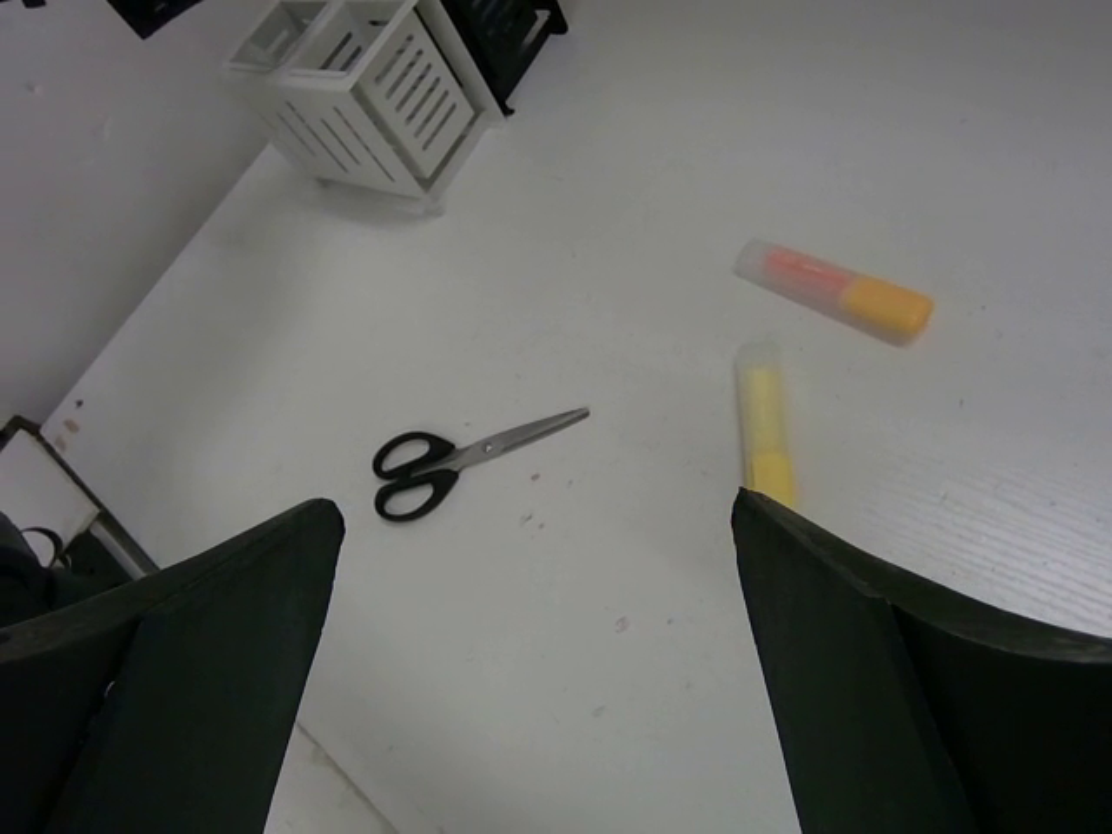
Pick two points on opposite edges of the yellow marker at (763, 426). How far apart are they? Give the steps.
Physical size ≈ 2.5 cm
Endpoints: (740, 428), (787, 425)
Size in the image = √((787 − 740)² + (428 − 425)²) = 47 px
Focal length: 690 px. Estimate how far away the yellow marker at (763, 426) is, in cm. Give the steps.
Depth = focal length × physical size / size in the image = 690 × 2.5 / 47 = 36.7 cm
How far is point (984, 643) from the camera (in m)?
0.067
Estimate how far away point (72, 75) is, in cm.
63.2
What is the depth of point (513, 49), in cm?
59.2
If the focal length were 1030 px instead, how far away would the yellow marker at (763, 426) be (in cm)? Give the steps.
Depth = focal length × physical size / size in the image = 1030 × 2.5 / 47 = 54.8 cm
